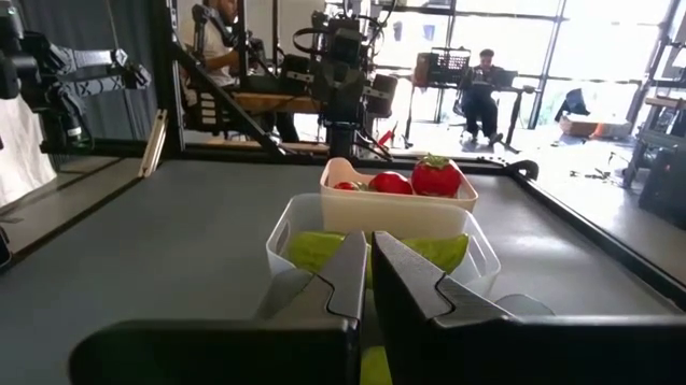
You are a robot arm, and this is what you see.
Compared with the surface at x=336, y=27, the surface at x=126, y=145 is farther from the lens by 239 millimetres.
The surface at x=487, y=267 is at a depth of 309 millimetres.
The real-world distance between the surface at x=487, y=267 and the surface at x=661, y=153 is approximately 4107 millimetres.
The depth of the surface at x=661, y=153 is 3238 millimetres.
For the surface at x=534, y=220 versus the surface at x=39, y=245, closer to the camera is the surface at x=39, y=245.
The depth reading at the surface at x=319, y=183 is 674 millimetres.
